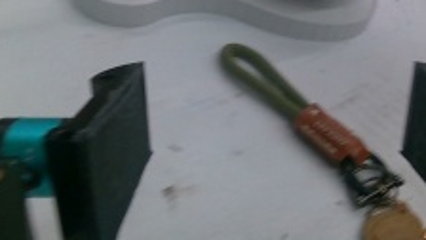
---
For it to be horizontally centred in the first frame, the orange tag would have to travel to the left.
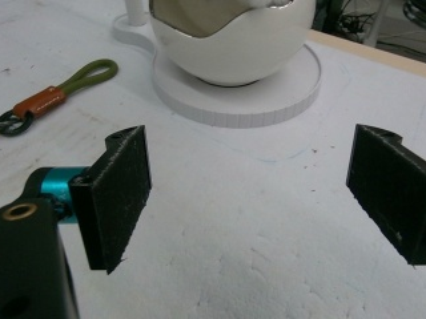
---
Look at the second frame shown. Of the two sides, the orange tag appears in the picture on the left.
